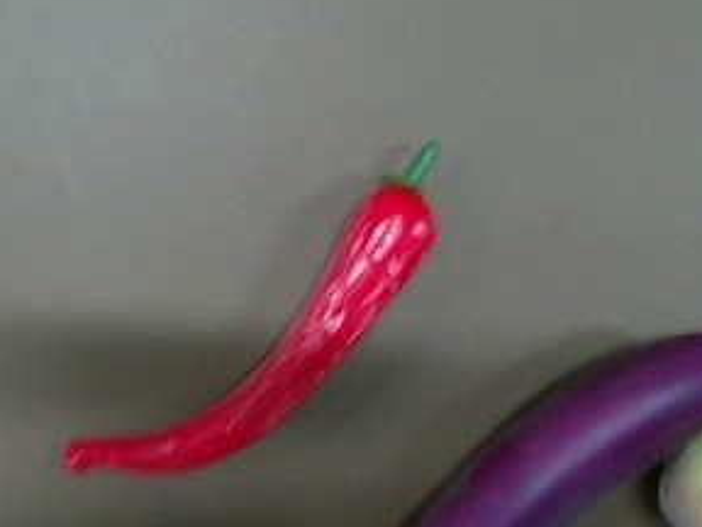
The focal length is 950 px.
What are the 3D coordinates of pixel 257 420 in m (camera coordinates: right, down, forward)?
(-0.034, 0.056, 0.335)

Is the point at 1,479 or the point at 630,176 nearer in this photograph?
the point at 1,479

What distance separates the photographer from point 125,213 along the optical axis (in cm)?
33.4

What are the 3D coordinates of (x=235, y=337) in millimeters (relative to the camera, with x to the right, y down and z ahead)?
(-43, 28, 349)

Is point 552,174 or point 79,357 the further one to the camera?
point 552,174

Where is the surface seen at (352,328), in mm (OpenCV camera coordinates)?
(0, 23, 335)

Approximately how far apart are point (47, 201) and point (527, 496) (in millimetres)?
202

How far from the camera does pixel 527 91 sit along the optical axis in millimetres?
367

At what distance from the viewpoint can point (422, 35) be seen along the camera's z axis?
355 mm

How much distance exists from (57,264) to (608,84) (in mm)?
213

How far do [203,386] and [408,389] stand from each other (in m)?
0.079

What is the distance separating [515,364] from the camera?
1.237ft

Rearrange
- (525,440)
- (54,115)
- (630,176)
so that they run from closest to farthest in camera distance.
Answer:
(54,115)
(525,440)
(630,176)

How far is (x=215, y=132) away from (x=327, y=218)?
0.051 m

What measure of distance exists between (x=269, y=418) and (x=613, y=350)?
5.53 inches

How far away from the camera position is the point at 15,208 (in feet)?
1.064

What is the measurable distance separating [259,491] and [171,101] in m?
0.149

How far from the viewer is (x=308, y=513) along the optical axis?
36.3cm

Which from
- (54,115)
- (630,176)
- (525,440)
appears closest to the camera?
(54,115)

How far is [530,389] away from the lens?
1.245 ft

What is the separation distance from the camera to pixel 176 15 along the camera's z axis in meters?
0.333

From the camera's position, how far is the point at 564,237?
37.7 centimetres
